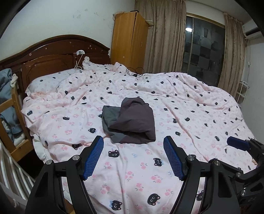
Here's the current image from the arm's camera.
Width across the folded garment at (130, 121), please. 19.3 cm.
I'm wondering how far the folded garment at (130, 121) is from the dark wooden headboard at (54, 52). 116.8 cm.
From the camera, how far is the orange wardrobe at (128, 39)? 136.5 cm.
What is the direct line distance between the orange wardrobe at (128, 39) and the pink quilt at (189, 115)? 151.7 cm.
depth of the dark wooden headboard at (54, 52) 73.0 cm.
